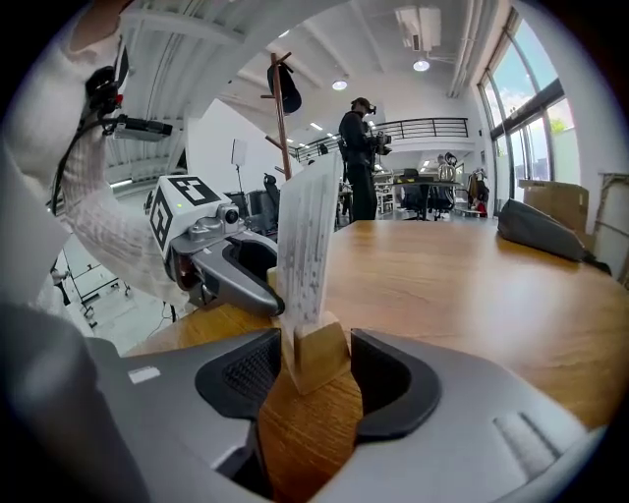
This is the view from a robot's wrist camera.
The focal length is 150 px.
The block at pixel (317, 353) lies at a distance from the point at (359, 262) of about 23.0 cm.
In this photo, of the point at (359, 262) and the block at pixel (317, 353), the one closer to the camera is the block at pixel (317, 353).
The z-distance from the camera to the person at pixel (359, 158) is 134.9 cm.
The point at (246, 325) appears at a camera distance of 16.3 cm.
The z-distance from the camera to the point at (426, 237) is 39.3 cm.
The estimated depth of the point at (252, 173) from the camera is 309.6 cm.
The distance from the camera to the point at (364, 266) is 27.2 cm.
